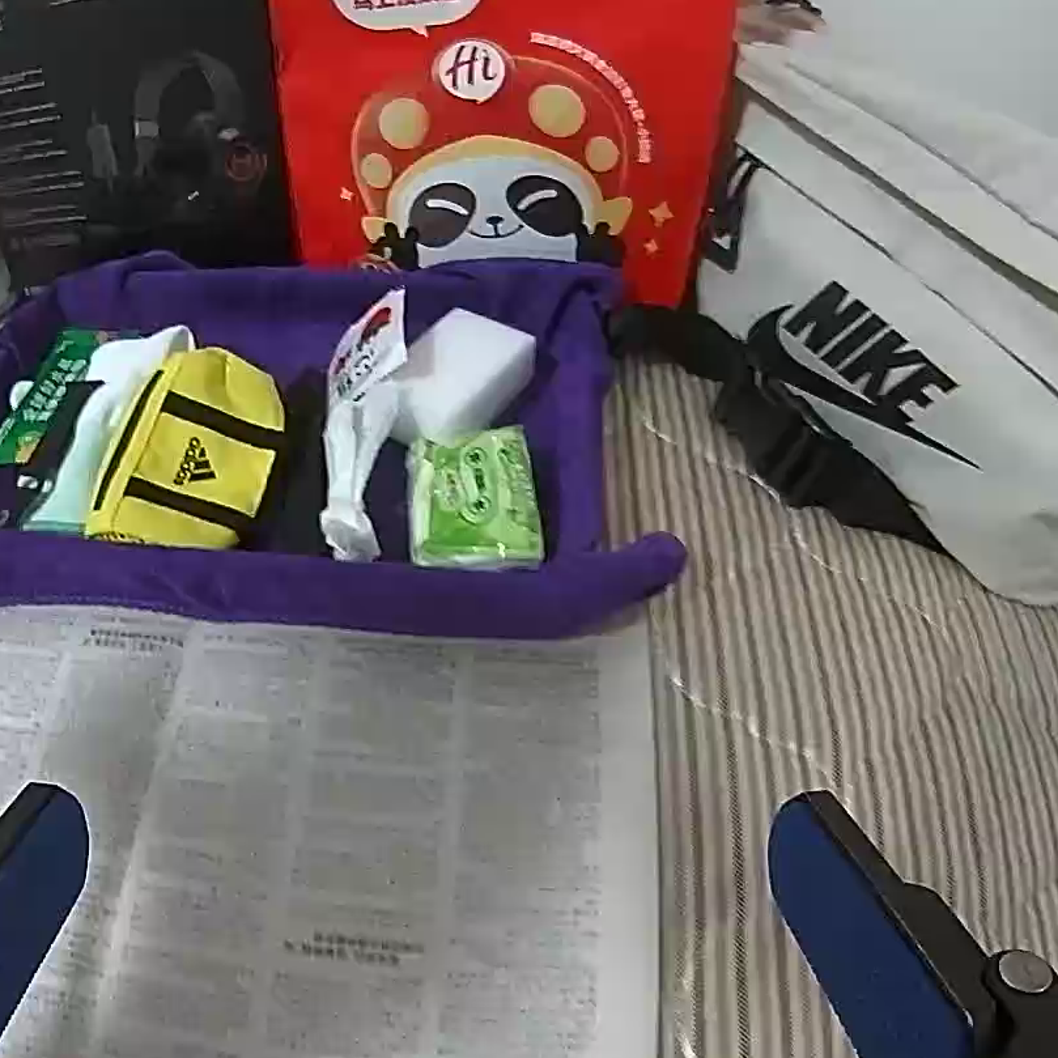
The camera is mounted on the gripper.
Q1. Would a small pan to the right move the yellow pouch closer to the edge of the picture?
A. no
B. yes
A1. B. yes

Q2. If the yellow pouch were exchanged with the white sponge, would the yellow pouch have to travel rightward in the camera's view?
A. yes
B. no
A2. A. yes

